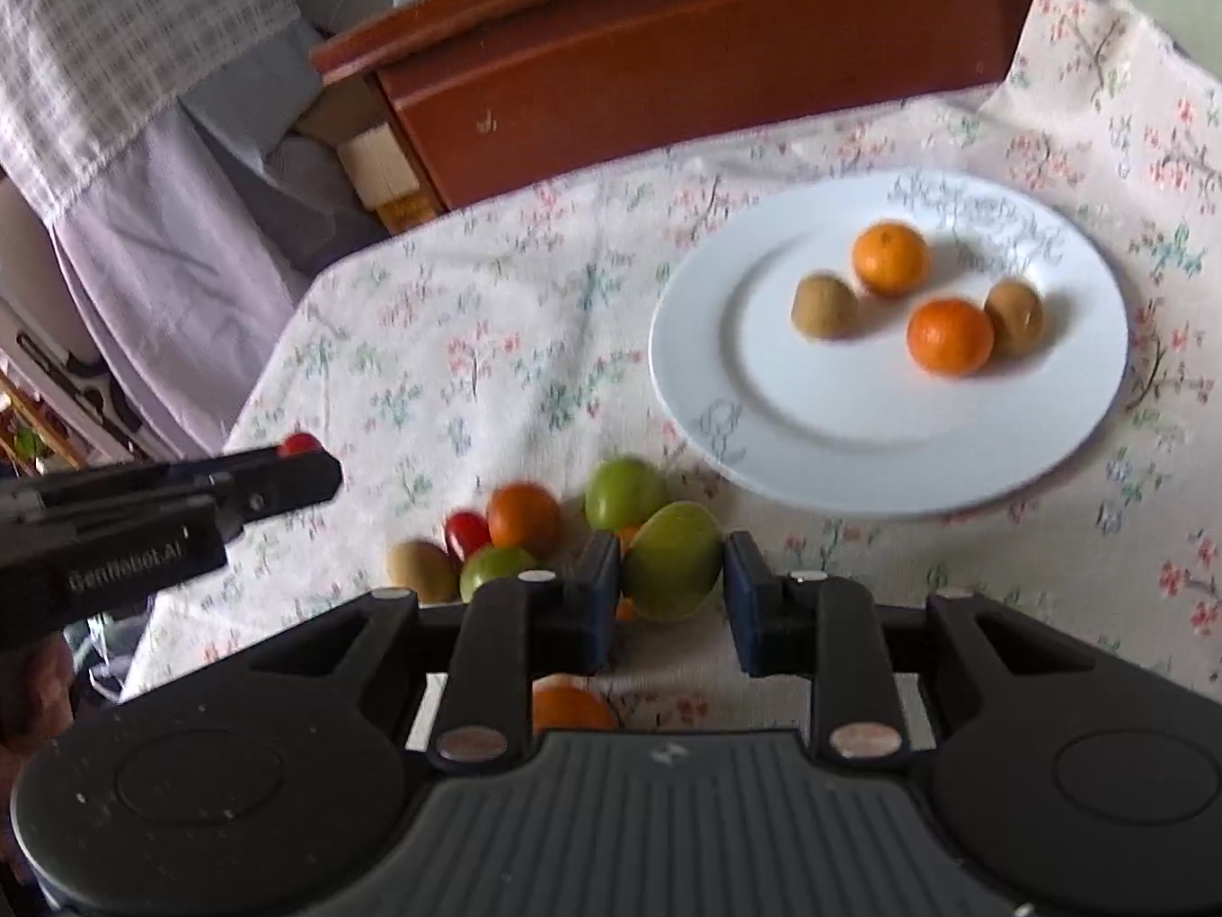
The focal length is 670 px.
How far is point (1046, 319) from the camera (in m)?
0.246
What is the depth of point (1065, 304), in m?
0.245
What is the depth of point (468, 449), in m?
0.305
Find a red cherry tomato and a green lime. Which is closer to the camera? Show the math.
Red cherry tomato: pixel (464, 529), depth: about 25.1 cm
Green lime: pixel (674, 557), depth: about 13.8 cm
Compare the depths: 13.8 < 25.1
Answer: green lime
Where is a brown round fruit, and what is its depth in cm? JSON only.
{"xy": [1013, 307], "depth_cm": 22.9}
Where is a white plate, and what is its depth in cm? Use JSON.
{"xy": [844, 428], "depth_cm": 24.5}
